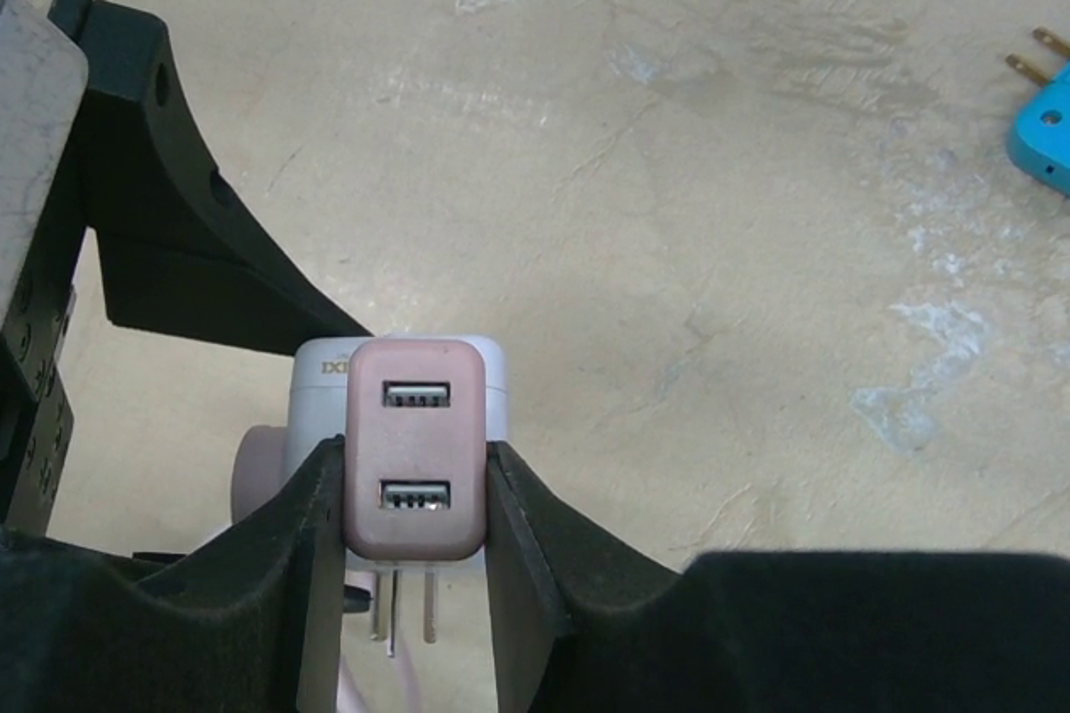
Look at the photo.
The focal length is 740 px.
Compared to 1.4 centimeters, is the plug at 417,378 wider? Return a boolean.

True

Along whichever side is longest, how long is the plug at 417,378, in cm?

4.0

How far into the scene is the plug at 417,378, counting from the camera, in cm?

13.6

